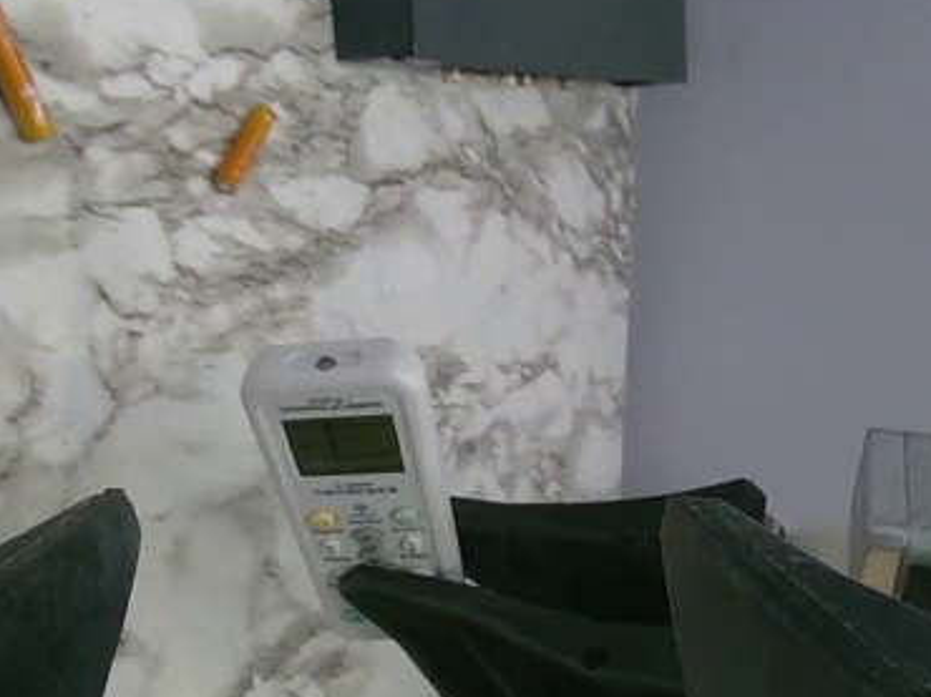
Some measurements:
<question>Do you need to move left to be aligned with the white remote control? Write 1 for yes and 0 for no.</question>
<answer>1</answer>
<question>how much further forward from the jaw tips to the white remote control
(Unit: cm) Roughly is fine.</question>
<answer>~8cm</answer>
